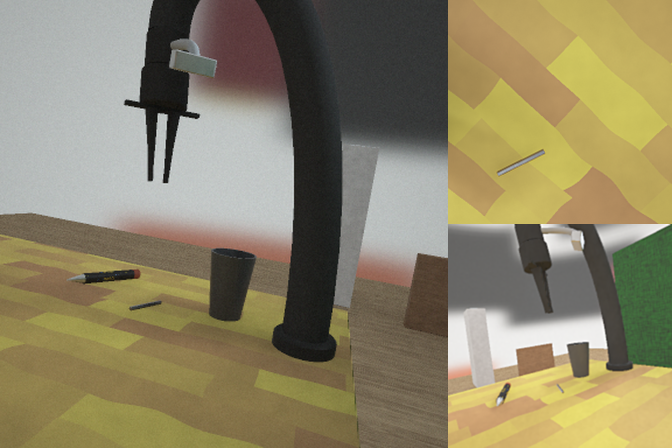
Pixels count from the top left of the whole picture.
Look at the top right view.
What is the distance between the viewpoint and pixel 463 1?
33.2 cm

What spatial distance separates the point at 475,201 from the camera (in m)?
0.347

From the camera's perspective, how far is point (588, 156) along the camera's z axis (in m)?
0.361

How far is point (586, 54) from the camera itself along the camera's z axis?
35.3cm

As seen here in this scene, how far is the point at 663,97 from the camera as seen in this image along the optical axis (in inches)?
14.46

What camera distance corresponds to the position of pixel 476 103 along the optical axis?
1.115 ft

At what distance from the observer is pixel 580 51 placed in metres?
0.352

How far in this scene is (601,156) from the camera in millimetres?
363
